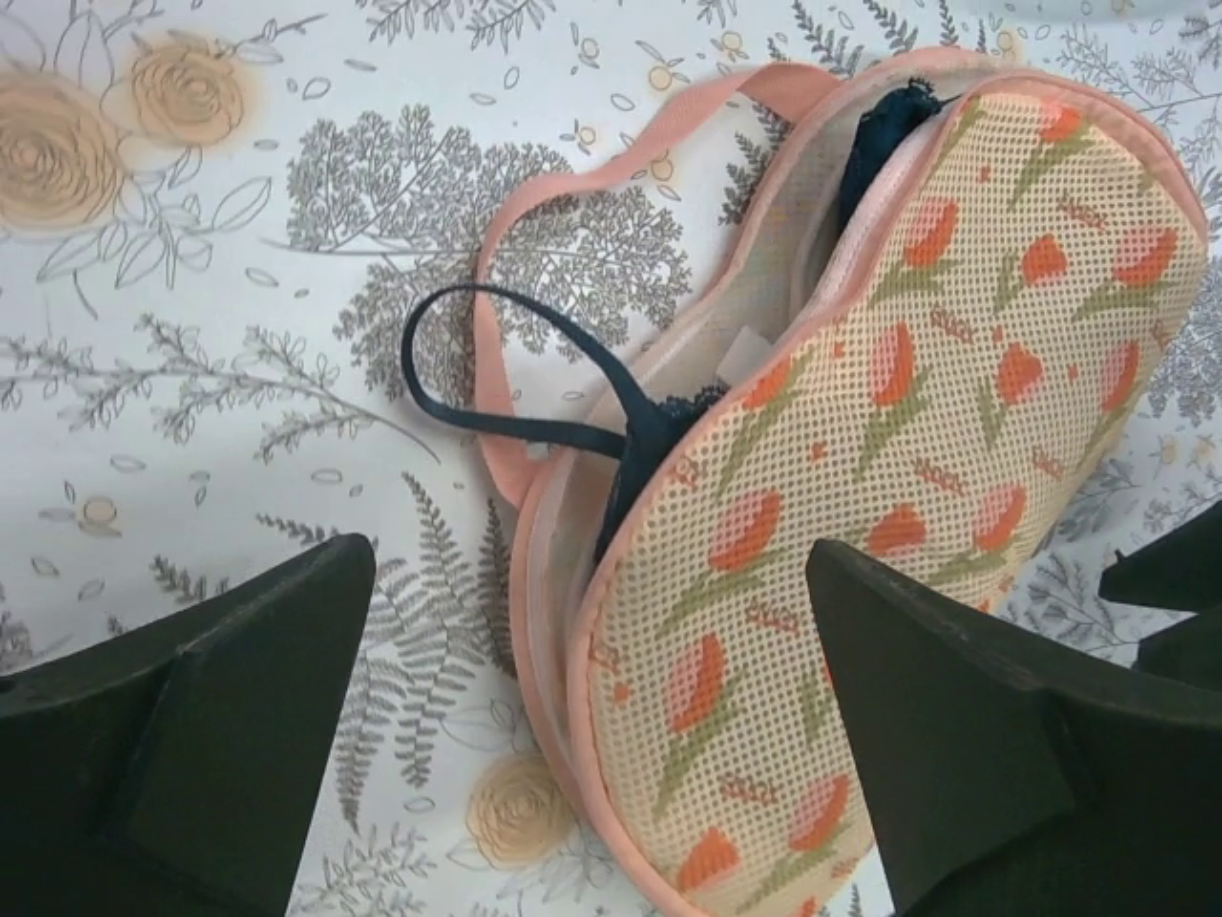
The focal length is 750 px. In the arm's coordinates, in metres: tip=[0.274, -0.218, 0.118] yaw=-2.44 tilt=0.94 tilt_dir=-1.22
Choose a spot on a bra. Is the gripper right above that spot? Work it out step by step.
Bra: pixel (883, 130)
Spot straight below the gripper: (462, 516)
Offset right in the picture ≈ 0.121 m
Offset up in the picture ≈ 0.123 m
Picture right, in the arm's axes = (cos(yaw), sin(yaw)) = (cos(-2.44), sin(-2.44)) = (-0.764, -0.645)
Picture up, in the arm's axes = (-sin(yaw), cos(yaw)) = (0.645, -0.764)
Move = offset right * picture right + offset up * picture up = 0.121 * (-0.764, -0.645) + 0.123 * (0.645, -0.764) = (-0.013, -0.172) m
New position = tip + move = (0.274, -0.218) + (-0.013, -0.172) = (0.261, -0.390) m
Length of the move = sqrt((-0.013)^2 + (-0.172)^2) = 0.172 m
Lined up (within 0.02 m)? 0.172 >= 0.02, so no
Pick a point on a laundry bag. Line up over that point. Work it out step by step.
Laundry bag: pixel (898, 440)
Spot straight below the gripper: (462, 516)
Offset right in the picture ≈ 0.128 m
Offset up in the picture ≈ 0.025 m
Picture right, in the arm's axes = (cos(yaw), sin(yaw)) = (cos(-2.44), sin(-2.44)) = (-0.764, -0.645)
Picture up, in the arm's axes = (-sin(yaw), cos(yaw)) = (0.645, -0.764)
Move = offset right * picture right + offset up * picture up = 0.128 * (-0.764, -0.645) + 0.025 * (0.645, -0.764) = (-0.082, -0.102) m
New position = tip + move = (0.274, -0.218) + (-0.082, -0.102) = (0.192, -0.320) m
Length of the move = sqrt((-0.082)^2 + (-0.102)^2) = 0.131 m
Lined up before the move (within 0.02 m)? 0.131 >= 0.02, so no
